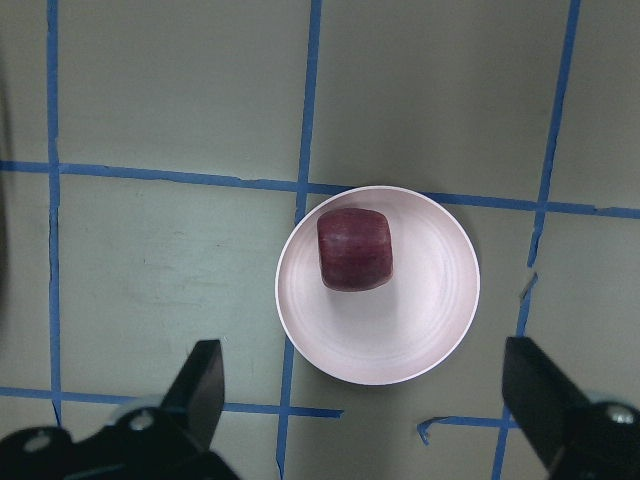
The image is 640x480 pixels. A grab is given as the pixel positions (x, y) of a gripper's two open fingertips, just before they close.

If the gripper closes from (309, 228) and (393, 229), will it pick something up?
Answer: Yes

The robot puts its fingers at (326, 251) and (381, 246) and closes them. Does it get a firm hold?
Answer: No

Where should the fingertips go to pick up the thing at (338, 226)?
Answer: [[306, 252], [400, 244]]

